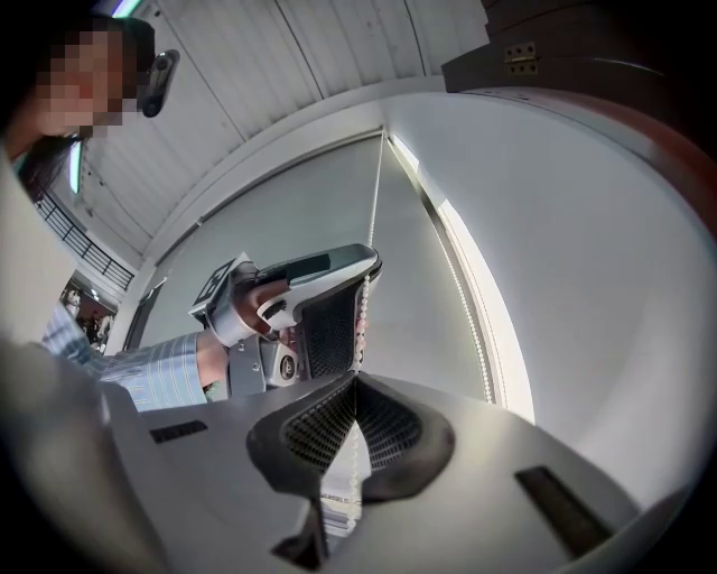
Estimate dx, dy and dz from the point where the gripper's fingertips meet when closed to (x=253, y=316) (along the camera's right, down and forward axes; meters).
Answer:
(-0.080, -0.029, 0.020)

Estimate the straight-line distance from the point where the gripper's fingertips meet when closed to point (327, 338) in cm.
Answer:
5.3

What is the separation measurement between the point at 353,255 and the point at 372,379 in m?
0.097

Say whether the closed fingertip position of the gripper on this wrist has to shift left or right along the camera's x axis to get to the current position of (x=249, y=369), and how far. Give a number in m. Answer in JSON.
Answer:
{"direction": "left", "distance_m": 0.069}

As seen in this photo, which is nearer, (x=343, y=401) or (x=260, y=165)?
(x=343, y=401)

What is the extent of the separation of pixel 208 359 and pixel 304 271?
126 mm

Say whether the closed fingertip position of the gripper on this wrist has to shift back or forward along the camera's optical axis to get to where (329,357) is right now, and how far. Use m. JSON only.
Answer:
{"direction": "forward", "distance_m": 0.041}

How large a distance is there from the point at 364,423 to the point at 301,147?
133.2cm

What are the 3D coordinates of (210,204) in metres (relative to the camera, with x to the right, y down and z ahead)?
(-1.374, -0.767, 1.174)

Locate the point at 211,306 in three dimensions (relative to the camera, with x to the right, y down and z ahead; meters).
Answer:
(-0.124, 0.016, 0.116)

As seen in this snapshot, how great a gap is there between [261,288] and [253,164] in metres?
1.416

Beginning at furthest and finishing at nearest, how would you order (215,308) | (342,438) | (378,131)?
(378,131), (215,308), (342,438)

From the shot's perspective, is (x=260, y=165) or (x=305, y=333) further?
(x=260, y=165)

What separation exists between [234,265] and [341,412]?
16.0 centimetres

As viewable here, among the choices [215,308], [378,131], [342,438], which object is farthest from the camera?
[378,131]

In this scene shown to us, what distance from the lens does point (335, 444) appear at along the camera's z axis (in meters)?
0.077

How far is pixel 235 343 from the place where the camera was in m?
0.110

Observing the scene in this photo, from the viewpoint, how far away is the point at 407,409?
0.063 meters

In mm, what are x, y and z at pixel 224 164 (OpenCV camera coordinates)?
(-1103, -1015, 989)

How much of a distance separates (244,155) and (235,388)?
1.577 m

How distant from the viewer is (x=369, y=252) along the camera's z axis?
14.4 centimetres

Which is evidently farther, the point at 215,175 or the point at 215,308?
the point at 215,175

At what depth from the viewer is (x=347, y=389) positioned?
0.091 metres

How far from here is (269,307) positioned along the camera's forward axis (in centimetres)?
13.3

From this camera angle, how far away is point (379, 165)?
59.6 cm

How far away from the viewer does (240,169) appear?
999 millimetres

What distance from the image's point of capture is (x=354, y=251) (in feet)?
0.477
